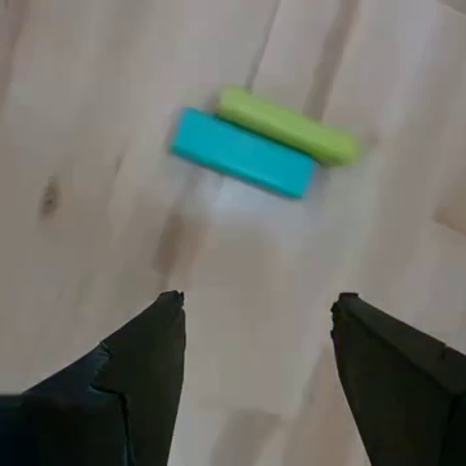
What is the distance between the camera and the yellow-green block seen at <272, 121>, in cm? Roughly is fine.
Around 21 centimeters
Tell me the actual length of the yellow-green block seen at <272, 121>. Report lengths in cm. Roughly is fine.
Around 8 centimeters
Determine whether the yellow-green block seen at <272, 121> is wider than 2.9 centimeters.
Nope
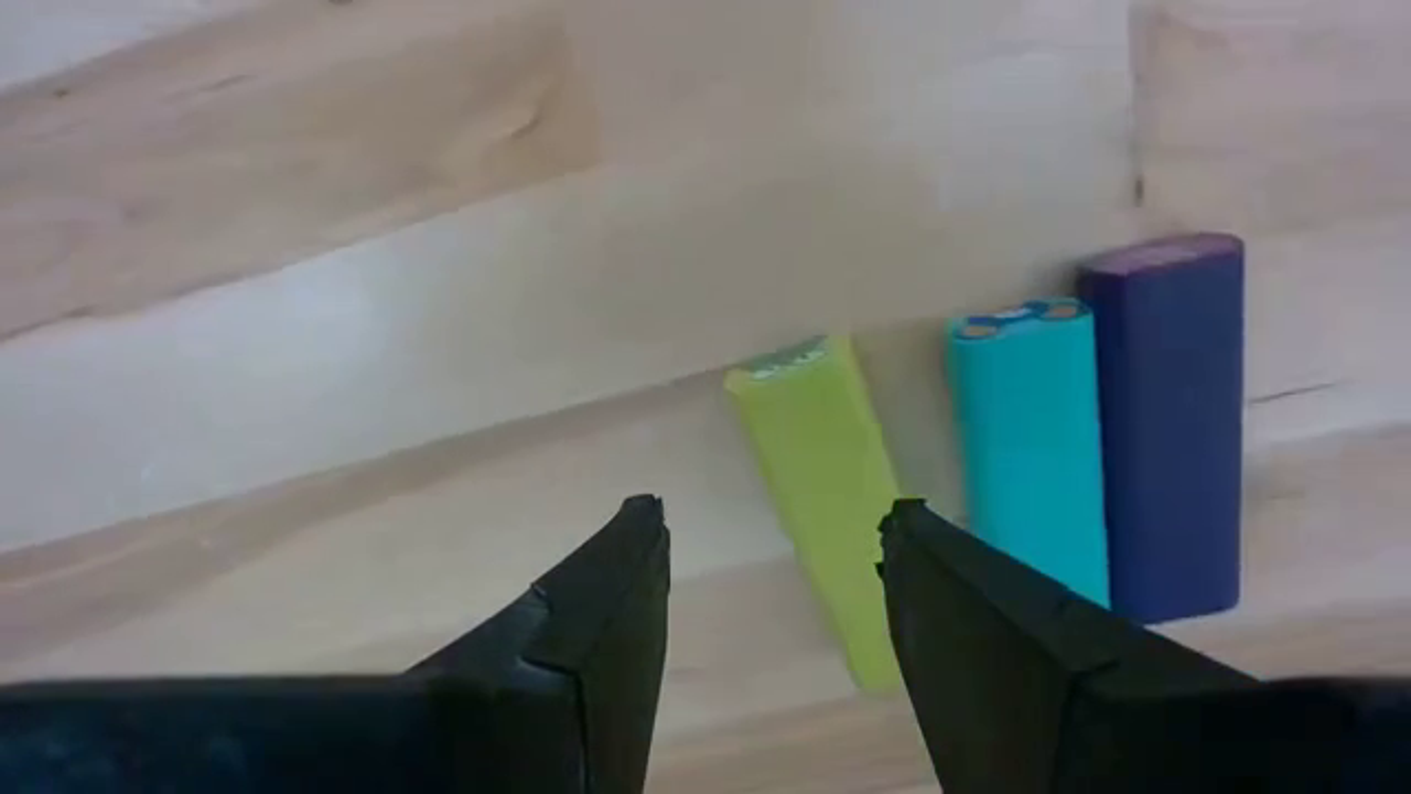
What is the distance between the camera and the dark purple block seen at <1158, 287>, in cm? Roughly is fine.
Around 12 centimeters
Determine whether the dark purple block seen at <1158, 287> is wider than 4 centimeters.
Nope
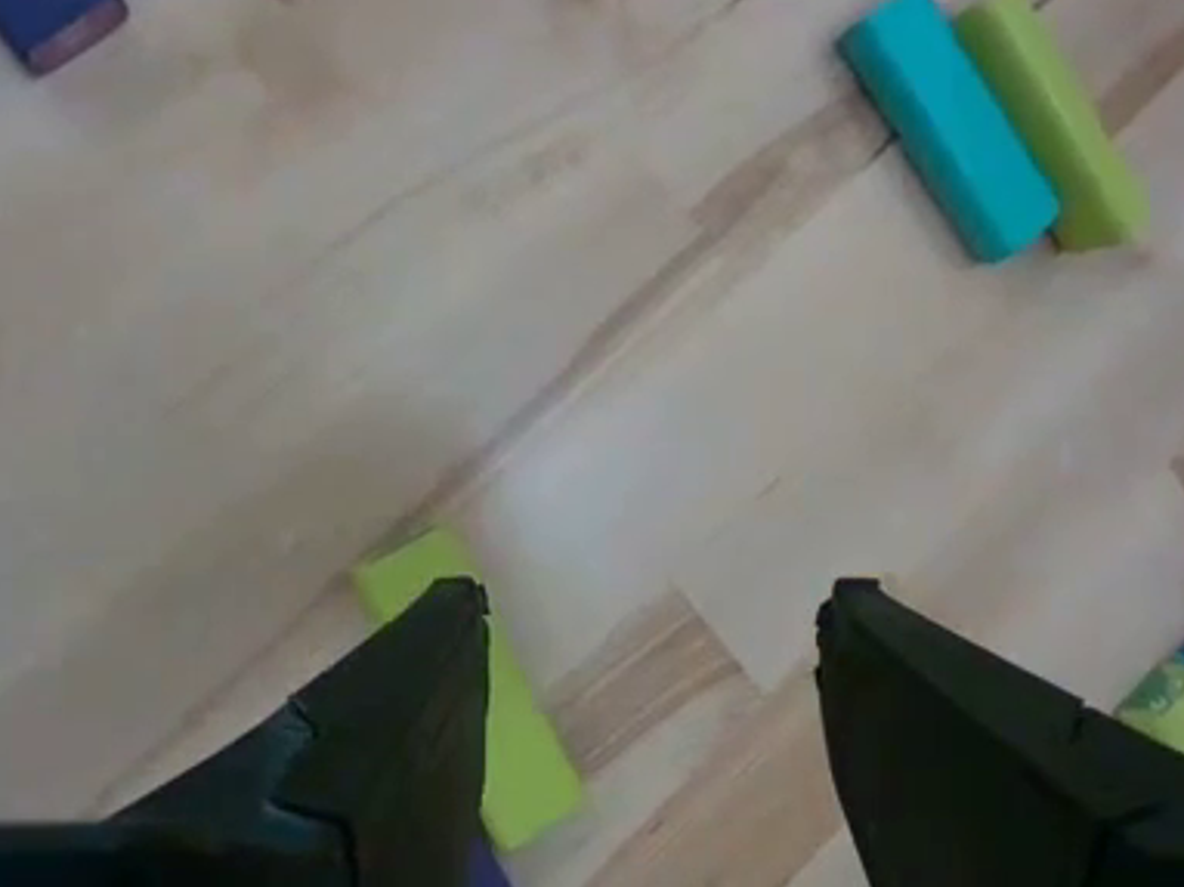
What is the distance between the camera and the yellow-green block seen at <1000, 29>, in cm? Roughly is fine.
Around 26 centimeters
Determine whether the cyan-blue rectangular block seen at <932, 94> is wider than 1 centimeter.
Yep
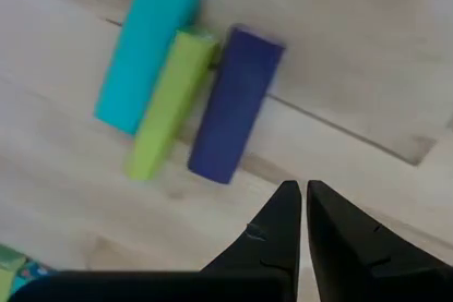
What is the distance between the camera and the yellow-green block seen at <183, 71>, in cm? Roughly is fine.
Around 15 centimeters
